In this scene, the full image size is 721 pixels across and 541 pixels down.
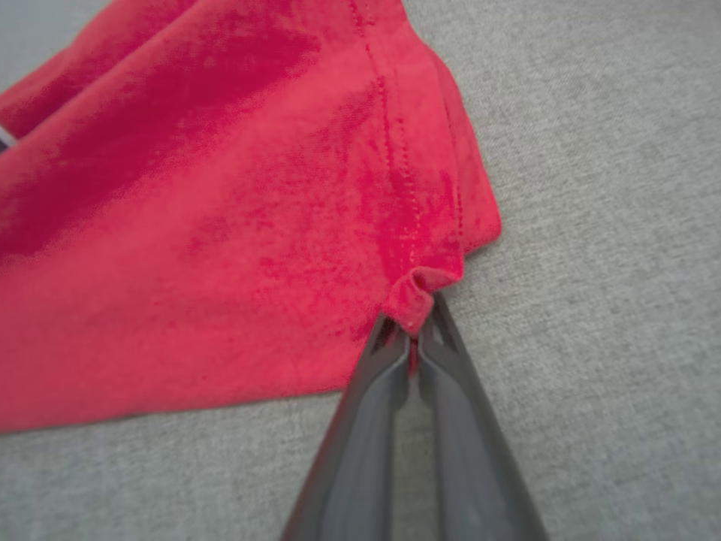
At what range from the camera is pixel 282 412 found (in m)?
0.09

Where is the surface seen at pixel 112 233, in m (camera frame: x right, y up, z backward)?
(-0.073, 0.011, -0.115)

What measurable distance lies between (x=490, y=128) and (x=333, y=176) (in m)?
0.05

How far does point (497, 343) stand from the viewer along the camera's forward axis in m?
0.09

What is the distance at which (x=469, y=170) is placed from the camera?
0.10m

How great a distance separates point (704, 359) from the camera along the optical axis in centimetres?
7.7

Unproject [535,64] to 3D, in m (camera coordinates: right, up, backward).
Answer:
(0.060, 0.071, -0.121)

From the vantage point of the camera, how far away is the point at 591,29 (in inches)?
4.90

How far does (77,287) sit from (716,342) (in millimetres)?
166

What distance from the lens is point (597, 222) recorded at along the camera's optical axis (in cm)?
9.4

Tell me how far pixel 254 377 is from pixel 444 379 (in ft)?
0.17

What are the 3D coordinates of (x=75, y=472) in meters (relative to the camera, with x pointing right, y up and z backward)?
(-0.072, -0.051, -0.098)

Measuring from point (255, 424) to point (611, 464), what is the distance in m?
0.08

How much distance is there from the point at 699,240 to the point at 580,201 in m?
0.03

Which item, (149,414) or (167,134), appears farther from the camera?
(167,134)

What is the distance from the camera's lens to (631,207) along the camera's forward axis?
0.09 meters

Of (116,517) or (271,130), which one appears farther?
(271,130)

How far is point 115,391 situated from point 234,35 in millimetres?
110

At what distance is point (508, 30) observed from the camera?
0.13m

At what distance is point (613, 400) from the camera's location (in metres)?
0.08

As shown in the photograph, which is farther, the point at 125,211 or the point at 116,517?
the point at 125,211
